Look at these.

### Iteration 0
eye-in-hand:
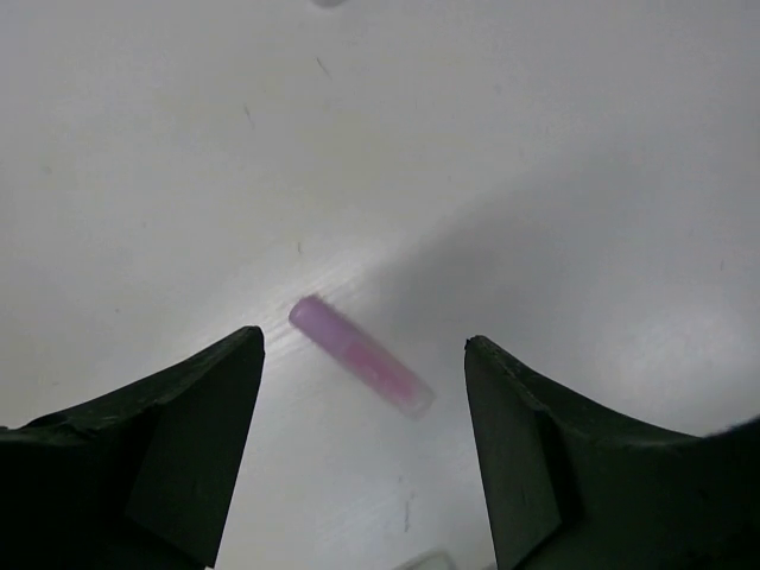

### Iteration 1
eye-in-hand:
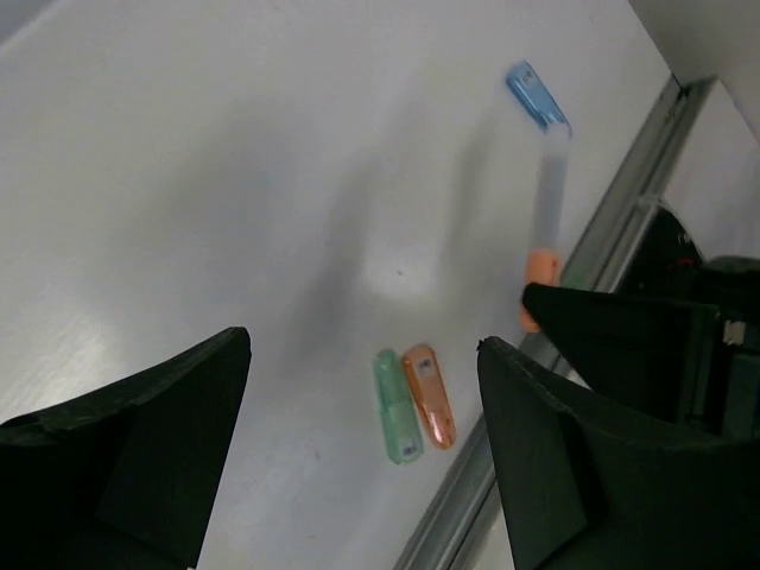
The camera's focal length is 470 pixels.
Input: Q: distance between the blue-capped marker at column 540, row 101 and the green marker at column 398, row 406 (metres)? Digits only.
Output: 0.293
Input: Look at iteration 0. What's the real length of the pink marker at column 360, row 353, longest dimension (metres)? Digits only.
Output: 0.120
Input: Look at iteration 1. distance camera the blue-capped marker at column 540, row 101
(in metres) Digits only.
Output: 0.413
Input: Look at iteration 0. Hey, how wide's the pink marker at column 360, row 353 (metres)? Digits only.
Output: 0.029
